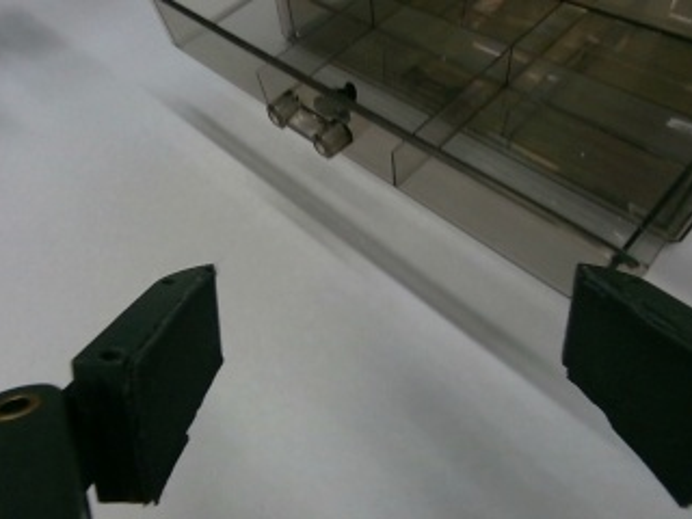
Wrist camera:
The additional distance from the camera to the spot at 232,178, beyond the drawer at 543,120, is 3.2 centimetres.
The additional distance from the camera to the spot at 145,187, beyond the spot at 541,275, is 8.5 centimetres.
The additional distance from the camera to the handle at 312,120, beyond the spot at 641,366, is 9.3 centimetres.
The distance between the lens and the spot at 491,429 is 14.6 centimetres.
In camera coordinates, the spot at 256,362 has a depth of 16.6 centimetres.
